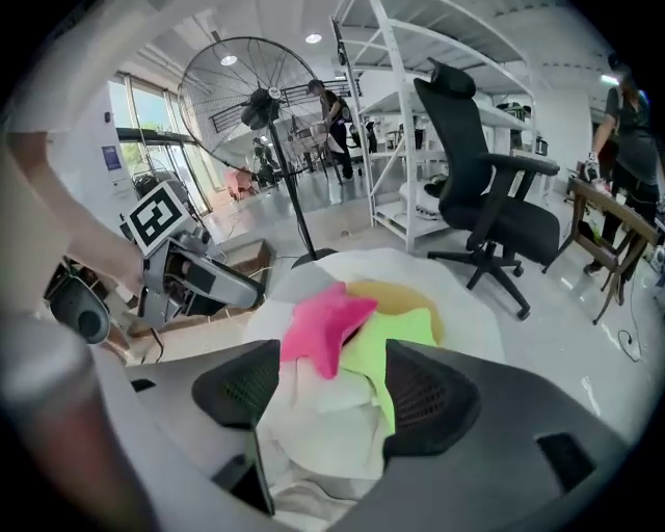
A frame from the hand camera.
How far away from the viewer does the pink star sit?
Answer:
41.7 cm
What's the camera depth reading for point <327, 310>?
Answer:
44.0 cm
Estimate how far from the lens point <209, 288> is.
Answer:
13.3 cm
